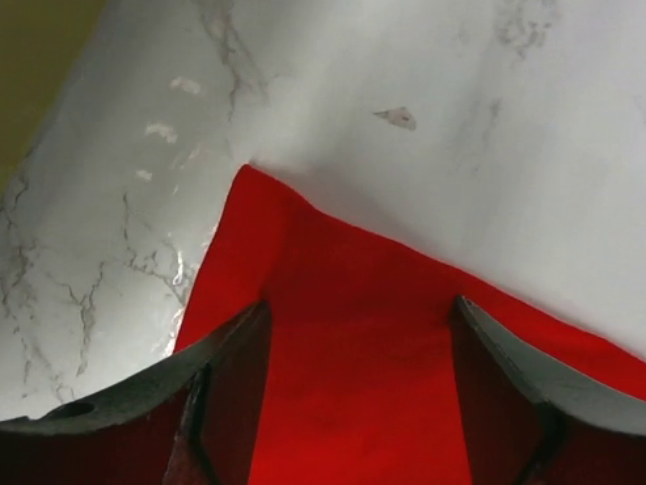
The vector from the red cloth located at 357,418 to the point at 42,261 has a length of 11 cm.
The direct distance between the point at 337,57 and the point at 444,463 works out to 13 cm.
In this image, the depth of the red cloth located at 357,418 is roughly 16 cm.
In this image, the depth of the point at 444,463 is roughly 16 cm.
